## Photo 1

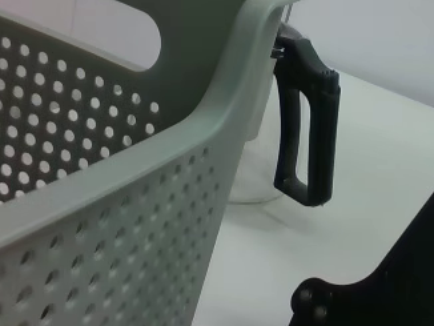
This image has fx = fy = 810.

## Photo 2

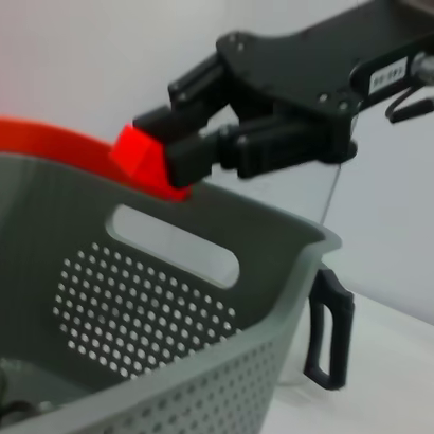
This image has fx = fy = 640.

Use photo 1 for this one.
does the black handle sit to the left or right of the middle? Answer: right
